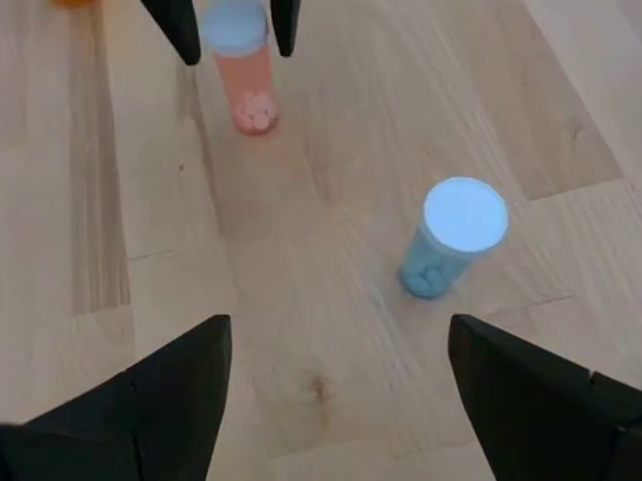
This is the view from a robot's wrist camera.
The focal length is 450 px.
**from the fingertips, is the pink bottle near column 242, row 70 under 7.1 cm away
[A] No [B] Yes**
A

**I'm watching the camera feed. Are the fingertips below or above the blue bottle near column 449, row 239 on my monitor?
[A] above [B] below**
B

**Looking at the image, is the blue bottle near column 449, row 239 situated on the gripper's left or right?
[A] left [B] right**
B

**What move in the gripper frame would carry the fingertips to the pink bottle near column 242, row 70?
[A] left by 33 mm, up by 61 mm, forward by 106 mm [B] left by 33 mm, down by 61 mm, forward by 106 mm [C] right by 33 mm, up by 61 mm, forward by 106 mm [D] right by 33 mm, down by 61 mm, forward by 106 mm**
A

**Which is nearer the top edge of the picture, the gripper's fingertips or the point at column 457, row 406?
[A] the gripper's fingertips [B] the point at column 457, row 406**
A

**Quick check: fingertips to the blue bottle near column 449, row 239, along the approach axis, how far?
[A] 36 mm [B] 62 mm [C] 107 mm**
A

